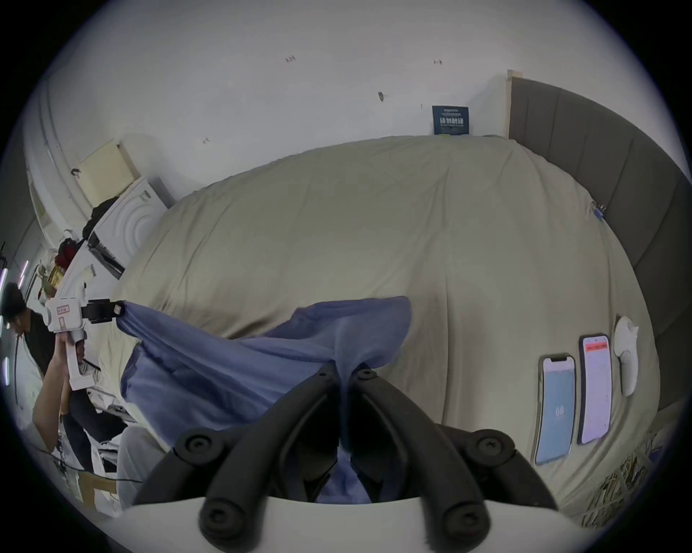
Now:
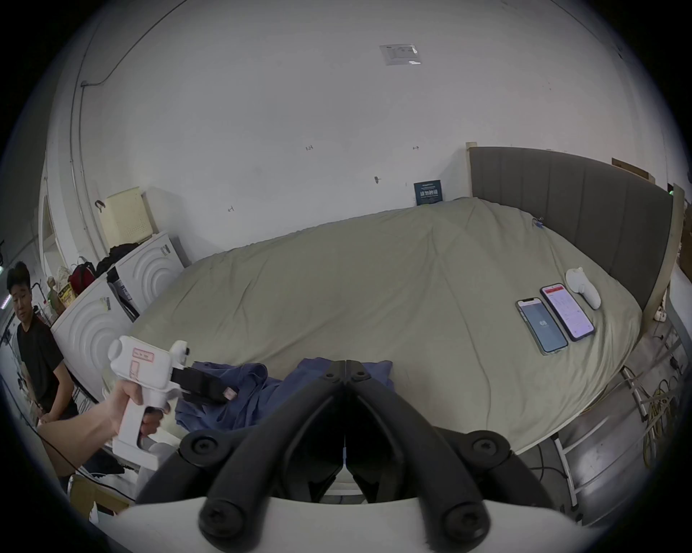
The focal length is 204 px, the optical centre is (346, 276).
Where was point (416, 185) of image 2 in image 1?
[436, 108]
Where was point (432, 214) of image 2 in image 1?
[451, 150]
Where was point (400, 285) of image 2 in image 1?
[369, 275]
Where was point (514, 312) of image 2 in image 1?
[532, 375]
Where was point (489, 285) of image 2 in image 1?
[514, 311]
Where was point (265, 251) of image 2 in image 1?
[235, 188]
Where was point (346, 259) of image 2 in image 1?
[312, 209]
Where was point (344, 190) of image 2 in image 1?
[337, 108]
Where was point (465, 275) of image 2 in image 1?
[481, 277]
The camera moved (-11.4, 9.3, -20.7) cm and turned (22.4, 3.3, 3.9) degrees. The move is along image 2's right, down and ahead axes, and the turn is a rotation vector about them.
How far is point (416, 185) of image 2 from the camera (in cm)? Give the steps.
Match in image 1: (436, 108)
Lens distortion: too large to triangulate
Estimated depth: about 111.7 cm
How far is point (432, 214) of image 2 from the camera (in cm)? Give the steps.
Match in image 1: (451, 150)
Lens distortion: too large to triangulate
Estimated depth: about 86.8 cm
